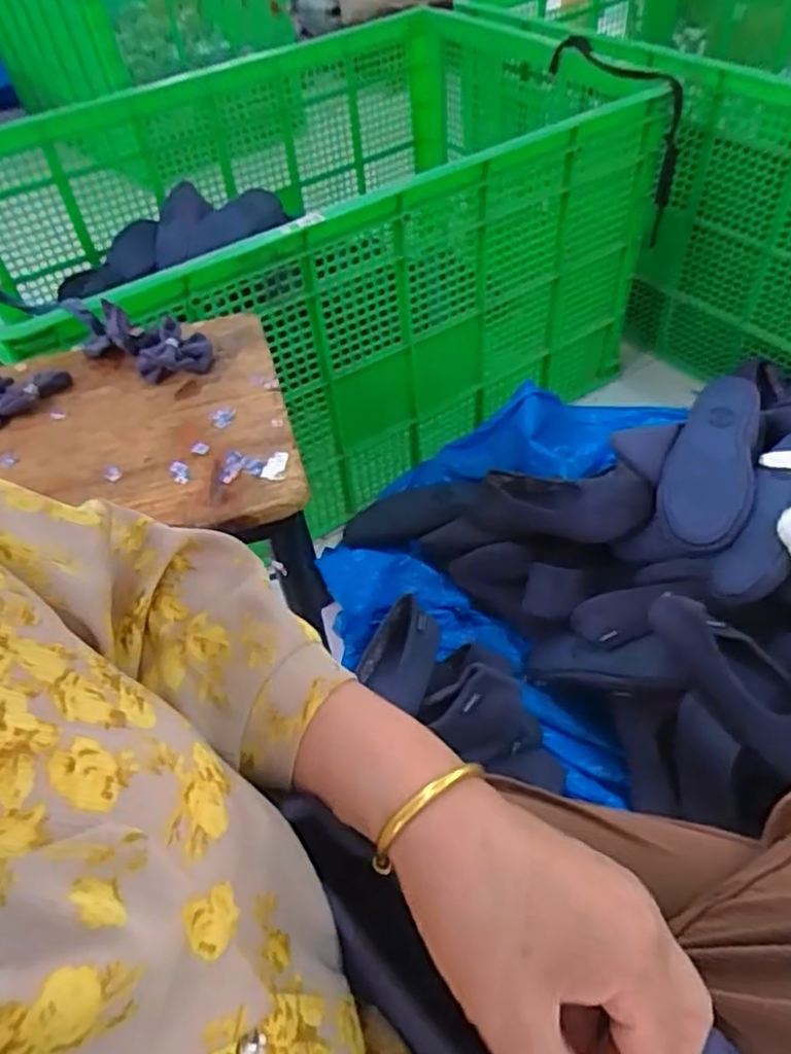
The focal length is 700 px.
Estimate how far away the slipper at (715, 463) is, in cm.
87.3
